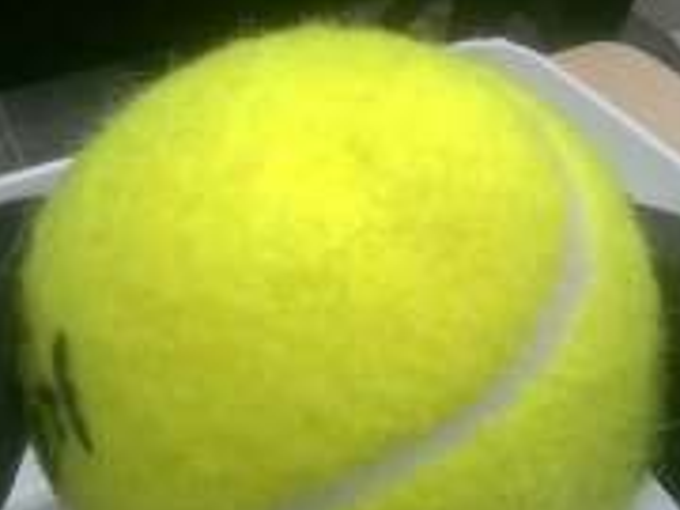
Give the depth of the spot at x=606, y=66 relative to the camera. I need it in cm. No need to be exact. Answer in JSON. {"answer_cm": 50}
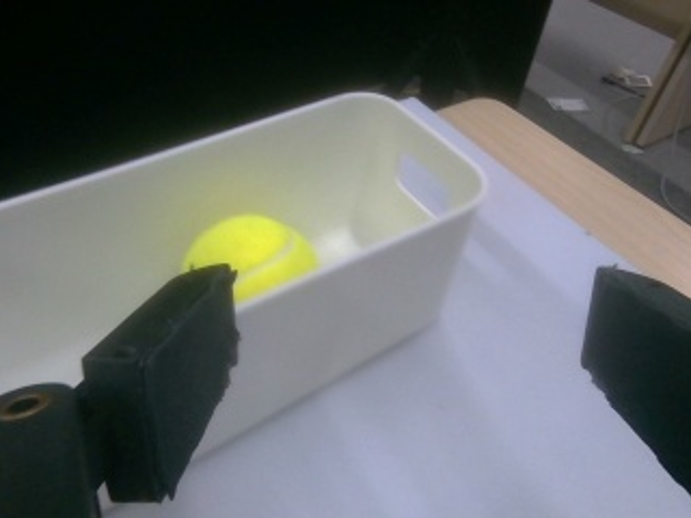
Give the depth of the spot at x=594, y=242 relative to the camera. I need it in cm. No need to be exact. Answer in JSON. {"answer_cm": 30}
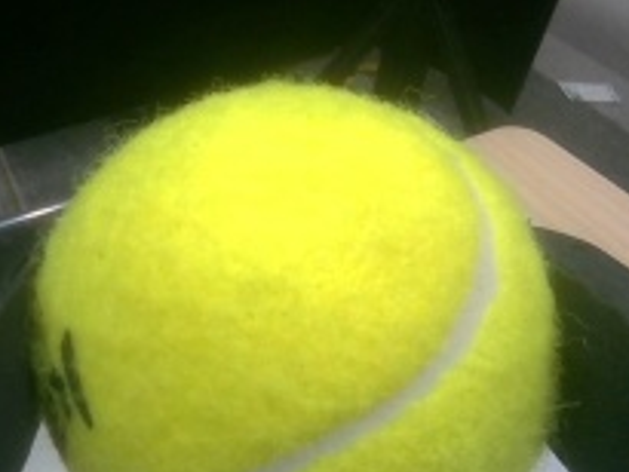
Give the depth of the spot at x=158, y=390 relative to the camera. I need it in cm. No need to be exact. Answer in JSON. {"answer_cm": 7}
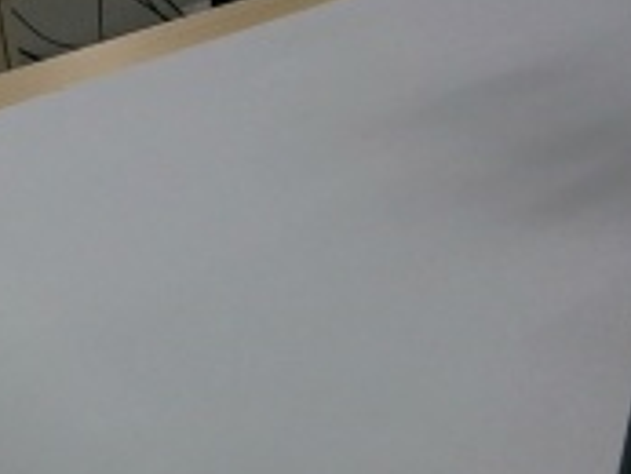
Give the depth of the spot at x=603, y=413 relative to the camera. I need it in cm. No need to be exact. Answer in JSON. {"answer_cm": 28}
